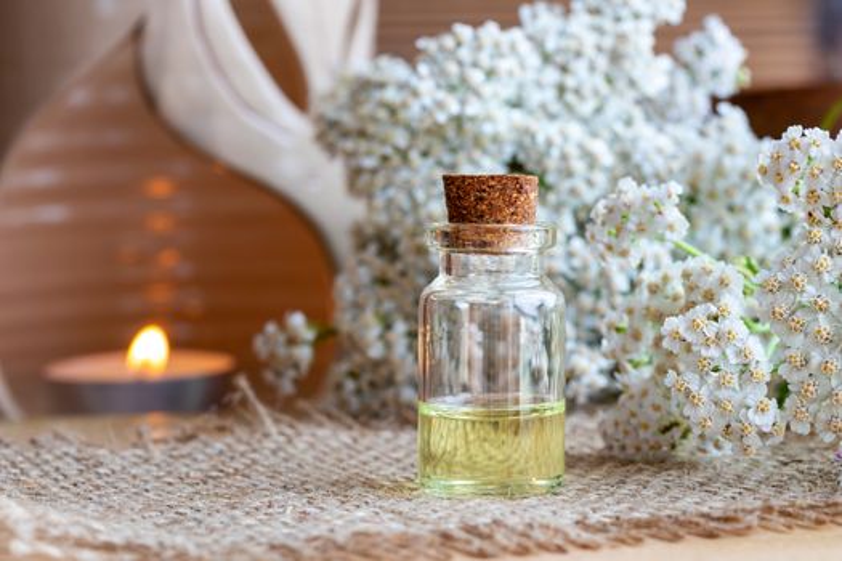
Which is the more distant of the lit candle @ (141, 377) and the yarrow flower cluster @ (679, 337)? The lit candle
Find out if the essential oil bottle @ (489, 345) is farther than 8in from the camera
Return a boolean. True
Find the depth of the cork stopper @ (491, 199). About 34.7cm
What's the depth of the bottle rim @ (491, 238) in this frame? About 34.9cm
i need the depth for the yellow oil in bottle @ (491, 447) About 34.5cm
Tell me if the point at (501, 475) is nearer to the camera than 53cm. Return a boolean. True
